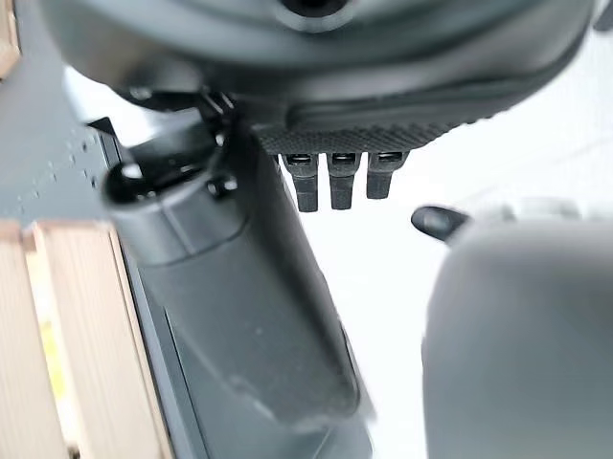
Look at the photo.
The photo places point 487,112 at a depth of 64 millimetres.
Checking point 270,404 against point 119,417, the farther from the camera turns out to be point 119,417.
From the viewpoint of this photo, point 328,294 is 94 millimetres away.
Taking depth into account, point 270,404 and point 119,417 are 323 millimetres apart.
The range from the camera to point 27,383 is 276 millimetres.
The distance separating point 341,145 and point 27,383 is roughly 380 millimetres.
